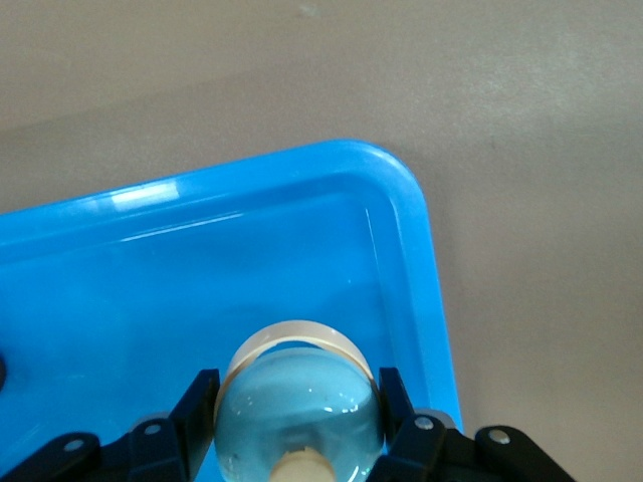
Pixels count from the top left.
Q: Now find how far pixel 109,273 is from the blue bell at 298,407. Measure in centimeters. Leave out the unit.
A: 14.2
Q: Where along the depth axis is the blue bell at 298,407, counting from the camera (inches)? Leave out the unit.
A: 4.7
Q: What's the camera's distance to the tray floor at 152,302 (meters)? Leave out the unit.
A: 0.208
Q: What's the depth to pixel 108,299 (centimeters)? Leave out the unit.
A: 20.9
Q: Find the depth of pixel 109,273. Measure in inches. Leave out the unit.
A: 8.1
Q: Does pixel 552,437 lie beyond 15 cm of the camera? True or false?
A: True.
